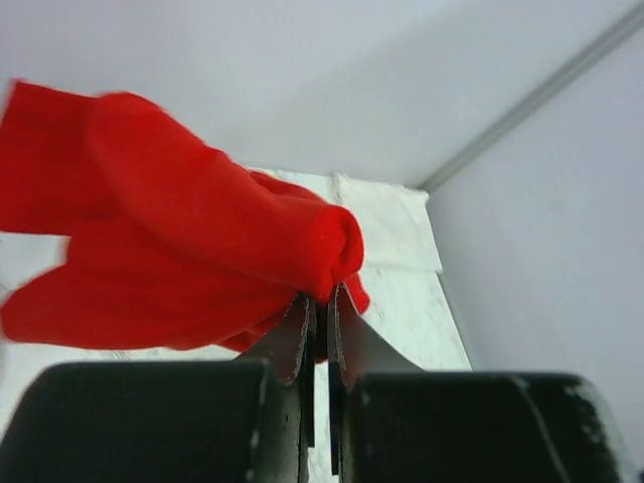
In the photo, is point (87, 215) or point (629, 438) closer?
point (87, 215)

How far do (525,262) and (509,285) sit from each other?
6.2cm

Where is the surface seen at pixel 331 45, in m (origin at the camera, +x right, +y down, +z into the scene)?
(0.006, -0.289, 0.575)

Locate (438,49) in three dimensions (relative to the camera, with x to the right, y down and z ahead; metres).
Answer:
(0.178, -0.310, 0.628)

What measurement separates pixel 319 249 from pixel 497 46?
26.94 inches

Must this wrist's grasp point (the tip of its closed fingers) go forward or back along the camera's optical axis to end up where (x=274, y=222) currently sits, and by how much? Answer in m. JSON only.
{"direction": "back", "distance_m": 0.019}

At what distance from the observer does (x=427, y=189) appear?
3.379 ft

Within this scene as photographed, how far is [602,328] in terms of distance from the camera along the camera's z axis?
698 millimetres

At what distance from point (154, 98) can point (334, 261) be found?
0.570m

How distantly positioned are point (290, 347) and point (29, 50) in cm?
59.1

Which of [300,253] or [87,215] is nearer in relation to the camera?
[300,253]

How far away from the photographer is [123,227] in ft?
0.493

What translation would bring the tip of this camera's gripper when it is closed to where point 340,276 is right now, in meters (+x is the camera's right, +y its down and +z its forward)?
(0.006, -0.007, -0.013)

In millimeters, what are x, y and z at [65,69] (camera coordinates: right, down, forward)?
(-343, -227, 512)

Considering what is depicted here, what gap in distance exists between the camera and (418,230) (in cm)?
93.3

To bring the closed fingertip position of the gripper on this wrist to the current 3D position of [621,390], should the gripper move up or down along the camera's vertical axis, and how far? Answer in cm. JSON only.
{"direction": "down", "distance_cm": 23.7}

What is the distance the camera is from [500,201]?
865mm

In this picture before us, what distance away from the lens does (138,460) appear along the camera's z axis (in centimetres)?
2.9

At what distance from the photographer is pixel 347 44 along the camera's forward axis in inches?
22.83

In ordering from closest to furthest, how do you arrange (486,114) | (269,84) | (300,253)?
(300,253)
(269,84)
(486,114)

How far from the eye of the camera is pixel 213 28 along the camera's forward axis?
0.507 metres

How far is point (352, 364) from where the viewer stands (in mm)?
74

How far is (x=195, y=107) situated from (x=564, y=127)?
2.231 feet

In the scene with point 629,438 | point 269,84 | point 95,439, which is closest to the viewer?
point 95,439

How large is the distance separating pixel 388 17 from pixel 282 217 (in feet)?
1.750

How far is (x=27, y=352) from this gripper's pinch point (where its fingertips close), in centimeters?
50.2

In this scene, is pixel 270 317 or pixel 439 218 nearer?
pixel 270 317
